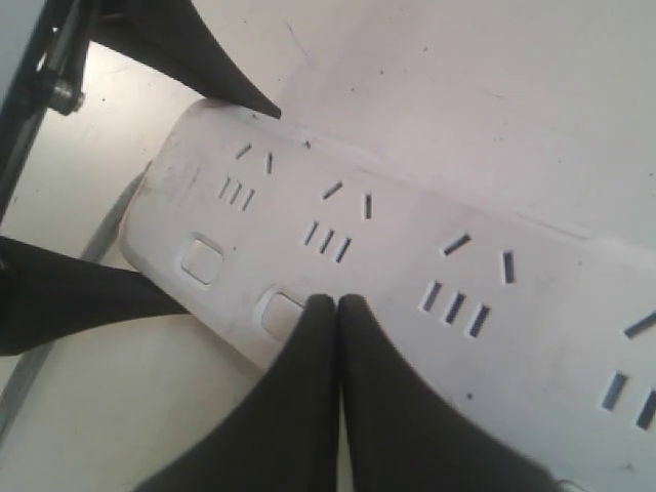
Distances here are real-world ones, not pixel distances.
The vector from the point at (x=424, y=314) to the point at (x=505, y=17) has a length of 11.5 cm.
The distance separating the point at (x=111, y=353) and the point at (x=407, y=231) is roughly 14.5 cm.
The point at (x=571, y=118) is at a depth of 15.2 cm.
From the viewpoint of this photo, the point at (x=111, y=353) is 21.0 cm away.
